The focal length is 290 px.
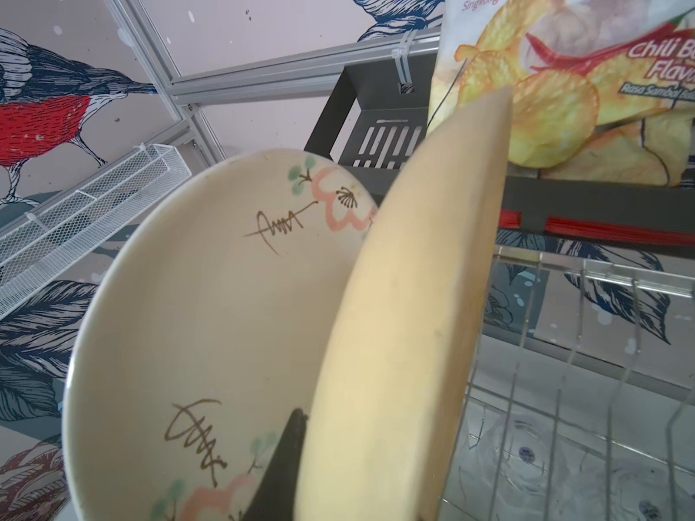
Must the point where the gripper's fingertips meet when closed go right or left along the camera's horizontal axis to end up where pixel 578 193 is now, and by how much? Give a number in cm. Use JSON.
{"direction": "right", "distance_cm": 14.4}

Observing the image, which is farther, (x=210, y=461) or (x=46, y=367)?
(x=46, y=367)

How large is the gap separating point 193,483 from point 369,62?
0.343 m

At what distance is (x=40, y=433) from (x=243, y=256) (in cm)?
66.7

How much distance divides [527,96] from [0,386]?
2.502 ft

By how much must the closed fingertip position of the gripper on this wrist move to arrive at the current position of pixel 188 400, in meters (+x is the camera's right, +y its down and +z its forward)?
(-0.060, 0.006, 0.025)

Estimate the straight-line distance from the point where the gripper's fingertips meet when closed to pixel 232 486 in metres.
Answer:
0.078

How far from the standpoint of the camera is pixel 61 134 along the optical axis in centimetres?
43.2

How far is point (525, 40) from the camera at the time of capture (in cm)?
18.9

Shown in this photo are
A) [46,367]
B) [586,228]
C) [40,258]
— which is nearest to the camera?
[586,228]

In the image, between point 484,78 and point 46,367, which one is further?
point 46,367

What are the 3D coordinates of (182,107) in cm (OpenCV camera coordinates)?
(-32.0, -27.7, 54.4)

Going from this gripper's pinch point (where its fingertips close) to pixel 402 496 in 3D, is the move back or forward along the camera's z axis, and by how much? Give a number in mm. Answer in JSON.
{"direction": "back", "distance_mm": 44}

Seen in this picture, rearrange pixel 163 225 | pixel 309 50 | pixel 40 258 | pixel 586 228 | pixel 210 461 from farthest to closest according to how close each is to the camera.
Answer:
pixel 40 258 > pixel 309 50 > pixel 586 228 > pixel 210 461 > pixel 163 225

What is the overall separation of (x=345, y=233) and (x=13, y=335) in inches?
23.46

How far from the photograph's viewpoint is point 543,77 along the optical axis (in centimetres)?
19.3

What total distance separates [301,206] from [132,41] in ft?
1.854

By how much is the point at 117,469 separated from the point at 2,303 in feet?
1.493

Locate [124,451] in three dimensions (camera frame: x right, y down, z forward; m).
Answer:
(-0.076, 0.061, 0.097)

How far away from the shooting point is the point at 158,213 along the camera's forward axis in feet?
0.324

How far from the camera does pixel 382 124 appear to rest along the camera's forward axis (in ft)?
1.100

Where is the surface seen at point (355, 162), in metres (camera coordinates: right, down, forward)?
(0.008, -0.104, 0.329)

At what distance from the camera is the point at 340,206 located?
183 mm

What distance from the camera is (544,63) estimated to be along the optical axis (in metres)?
0.191

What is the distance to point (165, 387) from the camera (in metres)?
0.110

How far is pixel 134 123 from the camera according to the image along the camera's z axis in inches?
19.95
